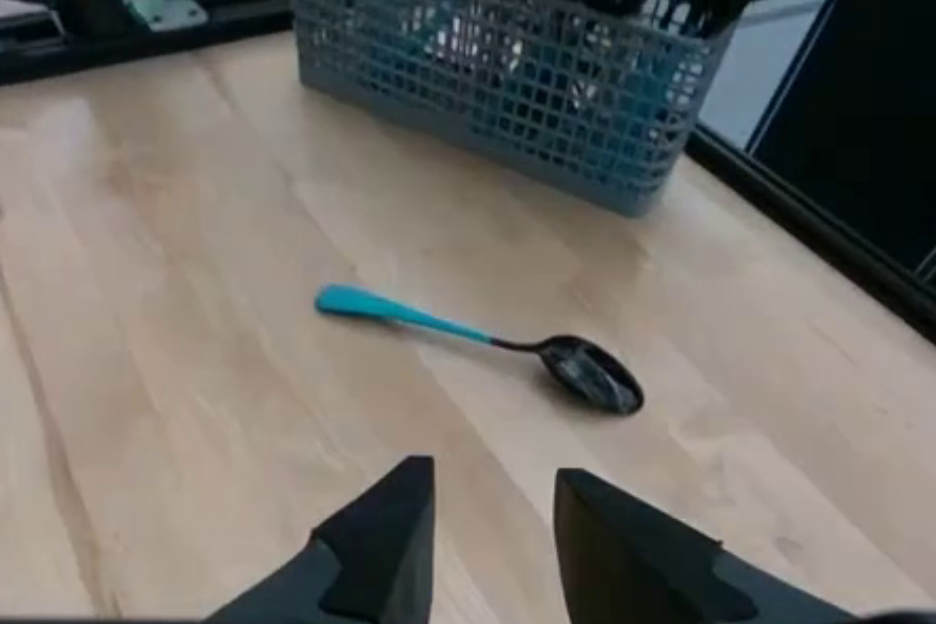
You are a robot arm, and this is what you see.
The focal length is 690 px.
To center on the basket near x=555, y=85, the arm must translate right.
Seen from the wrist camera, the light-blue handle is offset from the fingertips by 7 centimetres to the left.
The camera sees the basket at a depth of 45 centimetres.
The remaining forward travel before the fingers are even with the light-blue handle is 30 centimetres.
